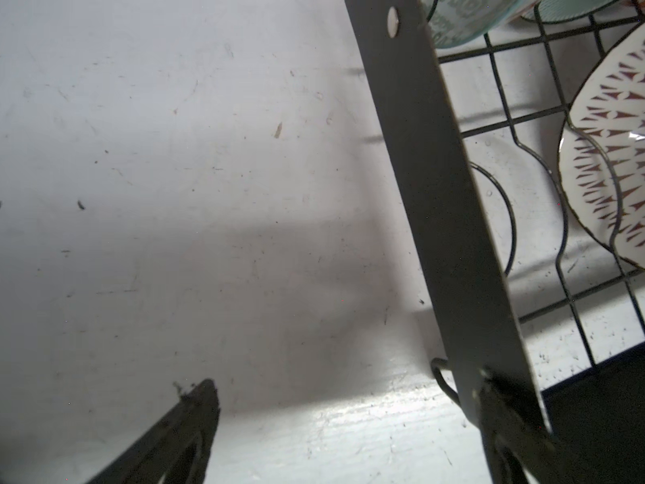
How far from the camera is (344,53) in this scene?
0.491 feet

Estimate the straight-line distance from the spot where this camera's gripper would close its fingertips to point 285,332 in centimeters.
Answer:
5.2

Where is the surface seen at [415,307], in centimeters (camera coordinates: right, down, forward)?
(5.1, 3.3, 14.4)

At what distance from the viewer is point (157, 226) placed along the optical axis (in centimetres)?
13.8

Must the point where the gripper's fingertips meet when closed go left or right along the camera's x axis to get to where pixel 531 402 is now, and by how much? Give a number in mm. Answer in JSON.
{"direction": "right", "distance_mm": 50}

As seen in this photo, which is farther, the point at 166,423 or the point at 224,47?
the point at 224,47

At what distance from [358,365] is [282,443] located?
5.0cm

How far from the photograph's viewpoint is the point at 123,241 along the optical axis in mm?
137

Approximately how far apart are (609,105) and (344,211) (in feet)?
0.485

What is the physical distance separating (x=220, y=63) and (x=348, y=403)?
17.7cm

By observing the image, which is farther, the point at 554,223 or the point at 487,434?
the point at 554,223

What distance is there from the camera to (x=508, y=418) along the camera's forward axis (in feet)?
0.238

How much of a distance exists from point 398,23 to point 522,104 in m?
0.111

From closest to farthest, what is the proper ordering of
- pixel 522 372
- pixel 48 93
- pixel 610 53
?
pixel 522 372 < pixel 610 53 < pixel 48 93

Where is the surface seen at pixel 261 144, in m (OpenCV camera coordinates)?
(-0.031, -0.048, 0.144)

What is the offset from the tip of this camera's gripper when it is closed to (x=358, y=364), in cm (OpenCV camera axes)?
(1.2, 1.0, 4.6)

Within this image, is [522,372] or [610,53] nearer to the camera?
[522,372]

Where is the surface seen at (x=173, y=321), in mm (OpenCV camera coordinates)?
(-70, 35, 136)

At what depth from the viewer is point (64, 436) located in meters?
0.130

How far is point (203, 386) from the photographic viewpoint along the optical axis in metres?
0.093

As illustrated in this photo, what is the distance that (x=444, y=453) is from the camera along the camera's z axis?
0.140 metres

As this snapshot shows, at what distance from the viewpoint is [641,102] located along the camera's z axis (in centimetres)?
12.3

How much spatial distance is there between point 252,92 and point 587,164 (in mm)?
186

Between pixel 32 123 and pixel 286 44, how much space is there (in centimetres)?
12.6

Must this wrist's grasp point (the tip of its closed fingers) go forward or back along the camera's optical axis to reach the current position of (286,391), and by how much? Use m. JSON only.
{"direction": "forward", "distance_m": 0.043}

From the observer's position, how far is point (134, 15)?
145 mm

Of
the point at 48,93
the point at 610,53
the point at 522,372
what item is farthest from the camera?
the point at 48,93
